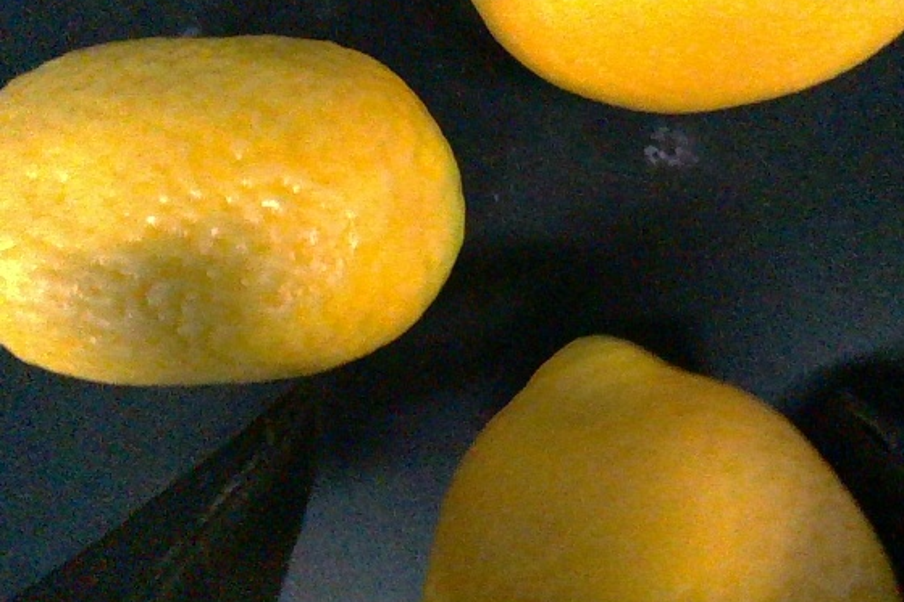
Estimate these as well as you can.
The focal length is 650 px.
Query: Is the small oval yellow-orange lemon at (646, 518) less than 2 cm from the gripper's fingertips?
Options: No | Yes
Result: No
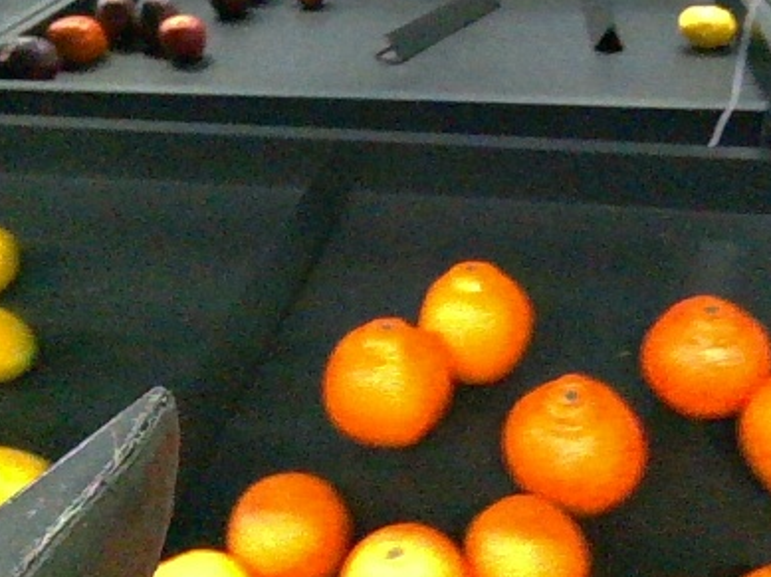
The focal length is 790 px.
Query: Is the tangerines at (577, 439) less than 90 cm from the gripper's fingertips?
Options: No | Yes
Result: Yes
